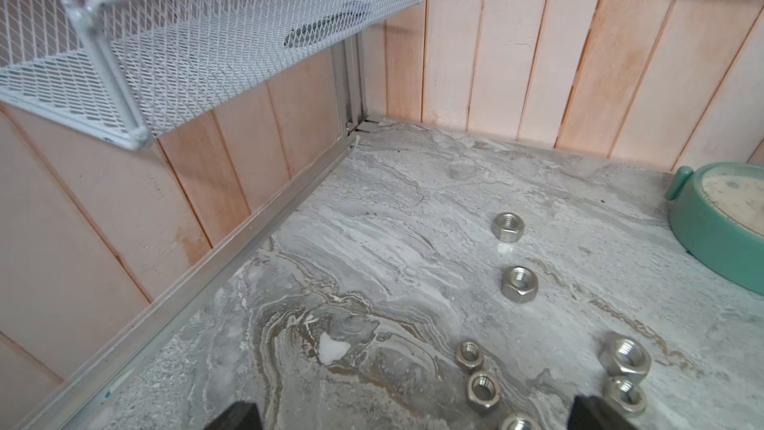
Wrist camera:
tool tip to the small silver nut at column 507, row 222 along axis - 7.9 in.
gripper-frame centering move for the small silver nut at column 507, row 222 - 3.2 in to the right, 1.8 in down.
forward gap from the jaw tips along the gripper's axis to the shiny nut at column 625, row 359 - 3.2 in.
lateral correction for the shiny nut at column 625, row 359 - Right.
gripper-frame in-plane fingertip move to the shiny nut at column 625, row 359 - 5.1 in to the right, 2.9 in down.
